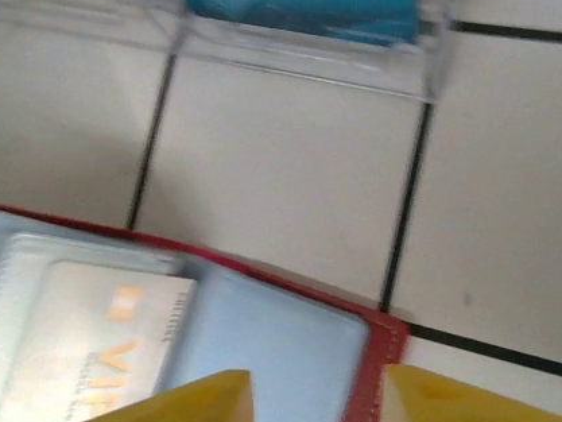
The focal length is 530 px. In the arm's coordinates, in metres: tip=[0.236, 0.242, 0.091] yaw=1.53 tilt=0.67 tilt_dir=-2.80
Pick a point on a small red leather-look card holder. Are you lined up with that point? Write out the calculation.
Small red leather-look card holder: pixel (387, 332)
Where the gripper would land, going straight down: (385, 345)
Gap right in the image: about 0.001 m
Gap up in the image: about 0.004 m
Image right, in the arm's axes = (cos(yaw), sin(yaw)) = (cos(1.53), sin(1.53)) = (0.041, 0.999)
Image up, in the arm's axes = (-sin(yaw), cos(yaw)) = (-0.999, 0.041)
Move = gap right * image right + gap up * image up = 0.001 * (0.041, 0.999) + 0.004 * (-0.999, 0.041) = (-0.004, 0.001) m
Goal = tip + move = (0.236, 0.242) + (-0.004, 0.001) = (0.232, 0.243) m
Distance to move = sqrt((-0.004)^2 + 0.001^2) = 0.004 m
Lined up (within 0.02 m)? 0.004 < 0.02, so yes
